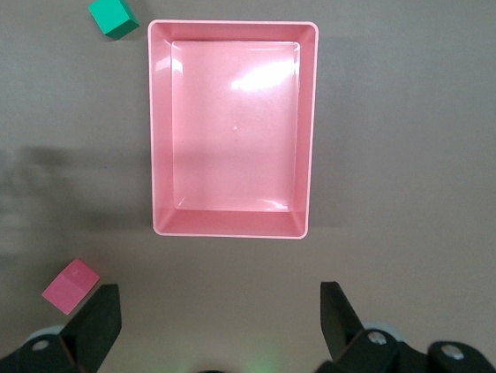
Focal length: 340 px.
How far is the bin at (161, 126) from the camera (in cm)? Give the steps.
True size ≈ 32.3 cm
Edges: (230, 236), (233, 21)
Size in pixels = √((233 − 230)² + (236 − 21)²) = 215 px
Depth = focal length × true size / size in pixels = 340 × 32.3 / 215 = 51.1 cm
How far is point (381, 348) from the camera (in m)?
0.099
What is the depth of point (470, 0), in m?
0.553
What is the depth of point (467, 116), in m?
0.587
